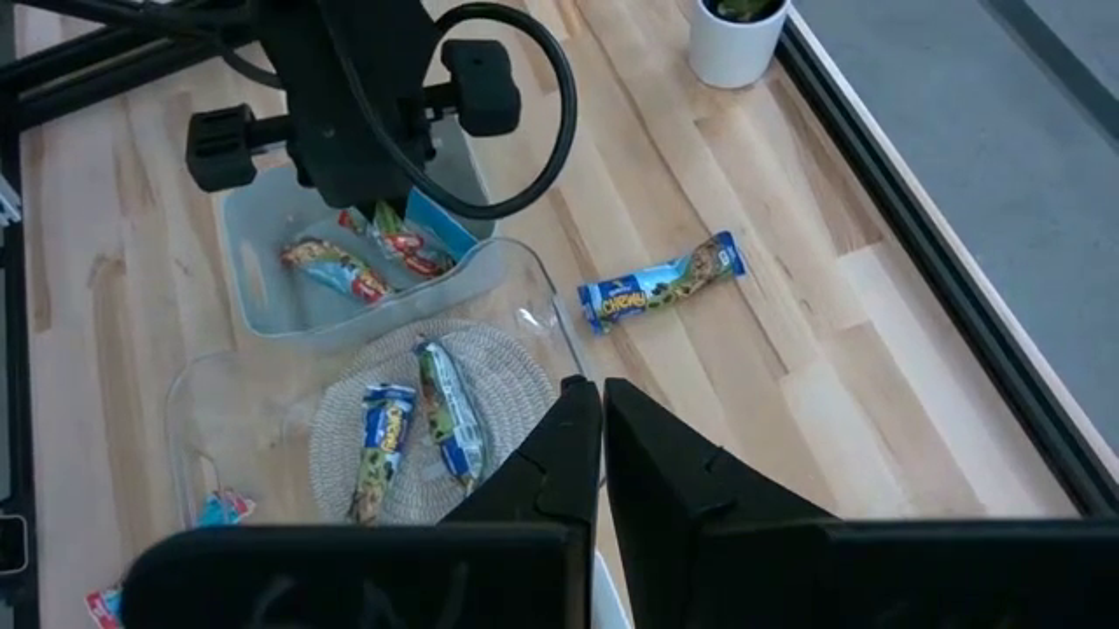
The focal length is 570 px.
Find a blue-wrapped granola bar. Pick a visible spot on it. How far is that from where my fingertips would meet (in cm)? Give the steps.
Where the fingertips would meet: at (611, 408), depth ≈ 10.9 cm
Blue-wrapped granola bar: at (654, 287), depth ≈ 43.4 cm
Forward = object depth - fingertip depth = 43.4 - 10.9 = 32.5 cm
Right of the fingertips ≈ 6.5 cm
Down from the fingertips ≈ -3.6 cm
Total distance = √(forward² + right² + down²) = √(32.5² + 6.5² + (-3.6)²) = 33.3 cm
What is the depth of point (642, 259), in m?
0.466
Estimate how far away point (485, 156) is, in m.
0.516
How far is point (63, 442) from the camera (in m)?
0.472
